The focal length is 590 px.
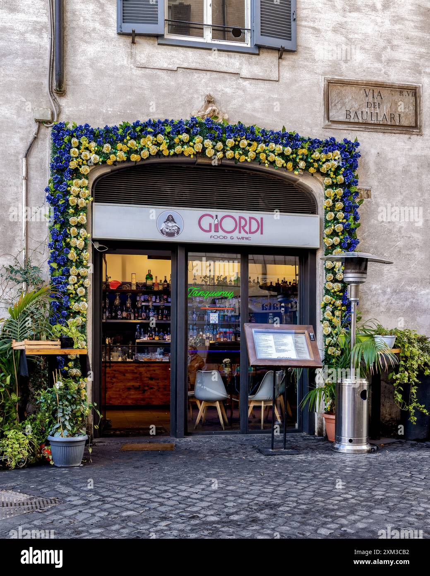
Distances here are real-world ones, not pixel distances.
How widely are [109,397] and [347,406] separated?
15.6 ft

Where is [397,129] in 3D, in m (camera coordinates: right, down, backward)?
(2.65, -2.30, -8.58)

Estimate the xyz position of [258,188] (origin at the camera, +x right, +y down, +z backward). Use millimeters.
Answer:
(599, -1354, -8070)

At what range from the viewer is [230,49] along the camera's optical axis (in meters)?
7.98

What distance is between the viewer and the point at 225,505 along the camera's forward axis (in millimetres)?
4836

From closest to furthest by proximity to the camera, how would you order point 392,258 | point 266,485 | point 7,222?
1. point 266,485
2. point 7,222
3. point 392,258

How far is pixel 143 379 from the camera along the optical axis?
34.3 ft

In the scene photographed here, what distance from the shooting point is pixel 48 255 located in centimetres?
727

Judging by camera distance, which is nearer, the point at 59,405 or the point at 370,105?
the point at 59,405

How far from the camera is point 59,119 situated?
291 inches

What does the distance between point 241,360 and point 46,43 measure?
4.79m

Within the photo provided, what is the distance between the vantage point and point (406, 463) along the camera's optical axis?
6512 mm

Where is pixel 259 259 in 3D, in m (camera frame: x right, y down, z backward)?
(0.62, -0.40, -8.19)

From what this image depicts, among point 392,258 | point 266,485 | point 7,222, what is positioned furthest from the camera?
point 392,258

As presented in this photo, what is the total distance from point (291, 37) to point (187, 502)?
6.30 m

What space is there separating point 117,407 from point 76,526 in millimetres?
6182

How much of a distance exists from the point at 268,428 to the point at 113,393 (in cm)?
338

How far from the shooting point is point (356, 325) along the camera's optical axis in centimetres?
819

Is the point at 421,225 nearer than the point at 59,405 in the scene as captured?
No

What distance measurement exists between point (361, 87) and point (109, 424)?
6009 mm

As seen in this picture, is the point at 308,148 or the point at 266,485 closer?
the point at 266,485

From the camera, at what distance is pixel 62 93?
24.2ft

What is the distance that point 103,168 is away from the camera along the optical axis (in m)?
7.49
